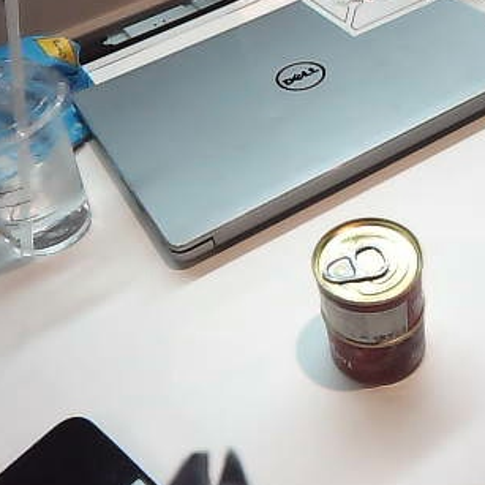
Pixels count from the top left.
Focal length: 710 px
the laptop z-depth: 53.3 cm.
the can longest dimension: 8.7 cm.
width (the can): 5.1 cm.
